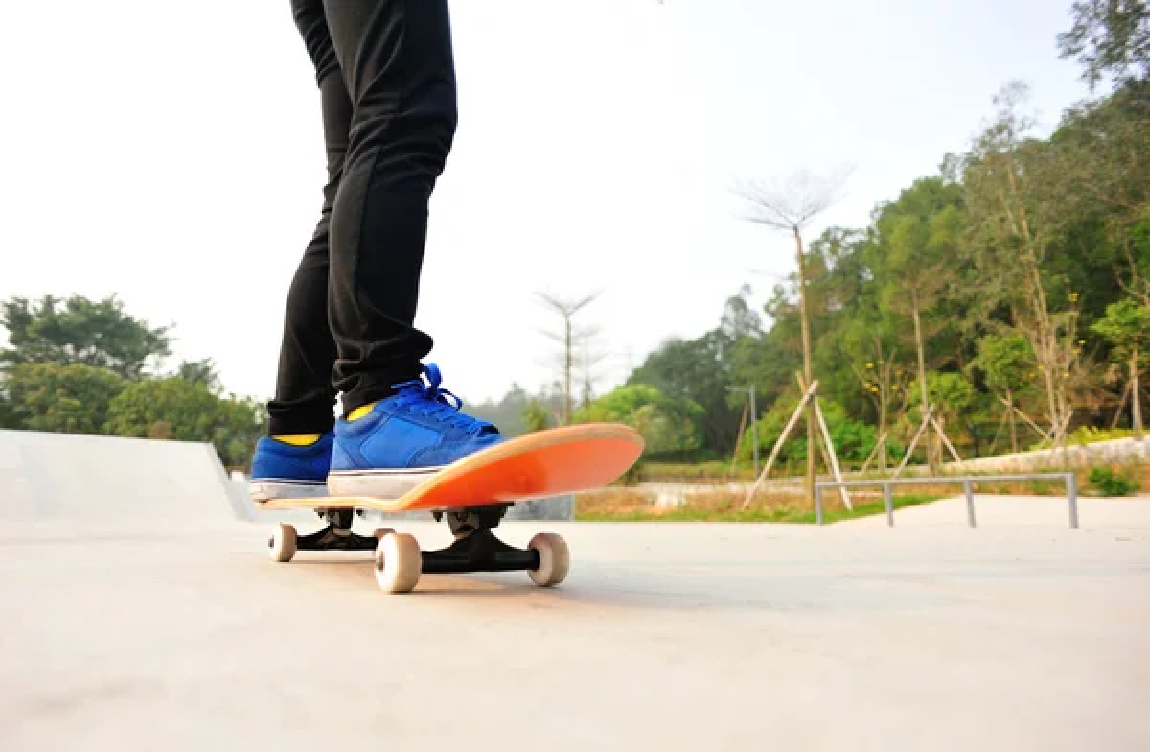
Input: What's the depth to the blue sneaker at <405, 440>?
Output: 101.6 cm
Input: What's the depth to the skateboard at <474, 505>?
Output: 102.7 cm
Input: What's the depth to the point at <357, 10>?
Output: 109.8 cm
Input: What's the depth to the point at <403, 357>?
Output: 106.7 cm
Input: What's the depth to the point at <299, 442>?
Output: 137.3 cm
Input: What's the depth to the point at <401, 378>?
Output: 106.6 cm
